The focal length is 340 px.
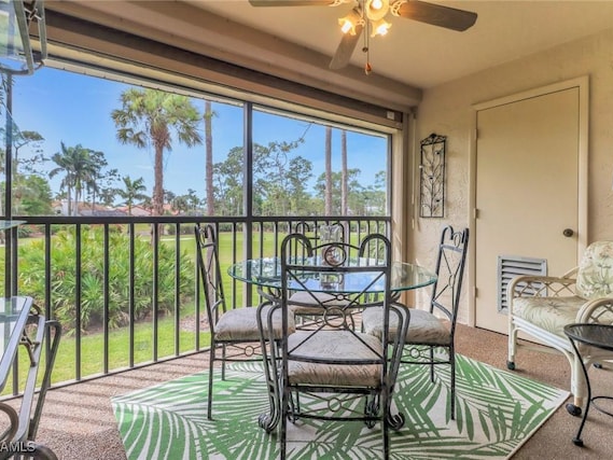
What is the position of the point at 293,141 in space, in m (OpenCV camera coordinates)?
(-0.13, -0.85, 3.26)

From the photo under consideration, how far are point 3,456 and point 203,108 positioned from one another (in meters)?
2.54

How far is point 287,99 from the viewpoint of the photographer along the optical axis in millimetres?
2976

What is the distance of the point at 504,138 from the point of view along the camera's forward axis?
3.09 m

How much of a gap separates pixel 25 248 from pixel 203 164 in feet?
4.23

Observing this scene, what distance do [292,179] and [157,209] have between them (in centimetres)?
125

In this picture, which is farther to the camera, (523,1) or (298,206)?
(298,206)

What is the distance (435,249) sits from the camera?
363 cm

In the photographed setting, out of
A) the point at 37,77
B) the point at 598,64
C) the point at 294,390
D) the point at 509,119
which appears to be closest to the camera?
the point at 294,390

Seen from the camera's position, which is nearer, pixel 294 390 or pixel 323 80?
pixel 294 390

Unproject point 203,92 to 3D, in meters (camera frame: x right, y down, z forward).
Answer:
(-0.82, -1.10, 2.69)

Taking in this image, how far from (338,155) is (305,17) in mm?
1444

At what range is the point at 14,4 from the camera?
107 cm

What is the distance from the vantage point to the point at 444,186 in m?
3.54

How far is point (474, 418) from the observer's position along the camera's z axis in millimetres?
1789

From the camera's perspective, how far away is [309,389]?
1.37 meters

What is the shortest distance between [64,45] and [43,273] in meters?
1.41

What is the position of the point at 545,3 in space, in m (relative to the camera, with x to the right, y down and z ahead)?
(1.57, -1.49, 2.23)

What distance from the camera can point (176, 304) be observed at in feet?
8.53

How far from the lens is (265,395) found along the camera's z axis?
2019 mm

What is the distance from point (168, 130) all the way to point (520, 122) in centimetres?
298

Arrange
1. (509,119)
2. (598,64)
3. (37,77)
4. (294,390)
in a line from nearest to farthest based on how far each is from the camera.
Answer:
(294,390) → (37,77) → (598,64) → (509,119)

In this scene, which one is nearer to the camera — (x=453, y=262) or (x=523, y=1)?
(x=523, y=1)
